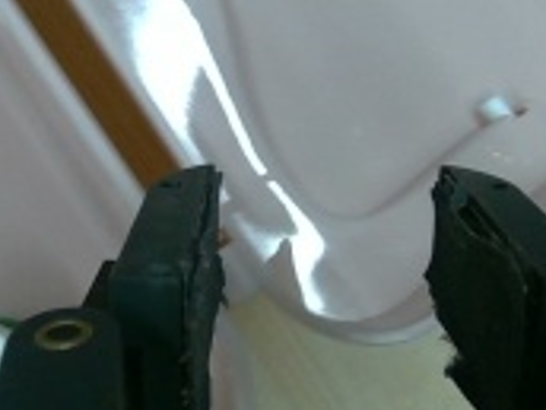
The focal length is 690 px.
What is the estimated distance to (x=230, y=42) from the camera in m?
0.149

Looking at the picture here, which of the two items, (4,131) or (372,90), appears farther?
(4,131)

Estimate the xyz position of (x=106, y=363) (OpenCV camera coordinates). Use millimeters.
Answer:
(-16, 15, 65)

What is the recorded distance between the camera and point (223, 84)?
0.145m

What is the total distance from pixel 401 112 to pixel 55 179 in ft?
0.416

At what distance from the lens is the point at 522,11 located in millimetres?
182

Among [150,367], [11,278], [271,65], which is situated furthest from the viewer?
[11,278]

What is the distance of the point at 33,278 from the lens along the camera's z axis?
231mm

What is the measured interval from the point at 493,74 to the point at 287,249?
0.077 m

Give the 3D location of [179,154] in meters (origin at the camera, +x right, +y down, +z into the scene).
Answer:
(-0.018, -0.010, 0.133)

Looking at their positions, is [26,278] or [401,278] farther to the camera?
[26,278]

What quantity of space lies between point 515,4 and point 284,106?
0.247 feet

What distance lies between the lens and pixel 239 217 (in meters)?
0.134

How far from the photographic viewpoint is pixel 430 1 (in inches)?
6.93

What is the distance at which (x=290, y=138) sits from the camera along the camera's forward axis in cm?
15.2

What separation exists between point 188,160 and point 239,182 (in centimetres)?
1.3

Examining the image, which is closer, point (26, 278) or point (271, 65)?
point (271, 65)

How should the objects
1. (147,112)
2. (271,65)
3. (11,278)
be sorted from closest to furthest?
(147,112) < (271,65) < (11,278)

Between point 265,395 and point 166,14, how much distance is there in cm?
14.7

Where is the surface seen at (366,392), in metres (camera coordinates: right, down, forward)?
(0.033, 0.066, 0.248)

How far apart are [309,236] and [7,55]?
0.146m

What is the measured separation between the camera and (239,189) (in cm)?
13.6

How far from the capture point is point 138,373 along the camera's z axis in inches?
2.85
